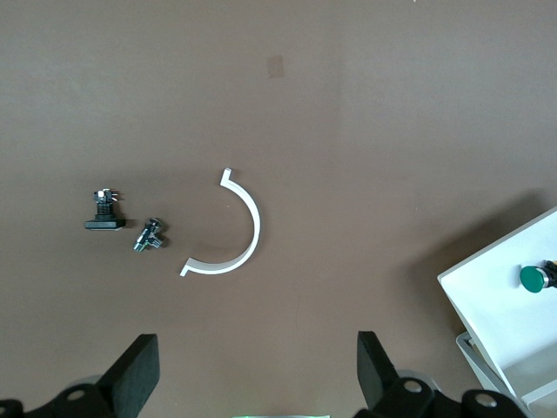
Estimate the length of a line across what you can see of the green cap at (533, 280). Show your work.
True size ~ 3.8 cm
Opposite edges: (533, 266), (533, 292)
Apparent size = 292 - 266 = 26 px
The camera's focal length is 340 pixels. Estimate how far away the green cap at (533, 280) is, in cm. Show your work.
Distance = focal length * true size / apparent size = 340 * 3.8 / 26 = 49.7 cm
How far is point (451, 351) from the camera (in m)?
0.626
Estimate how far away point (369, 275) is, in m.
0.583
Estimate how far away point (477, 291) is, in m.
0.526
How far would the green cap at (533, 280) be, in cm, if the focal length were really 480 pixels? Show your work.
Distance = focal length * true size / apparent size = 480 * 3.8 / 26 = 70.2 cm
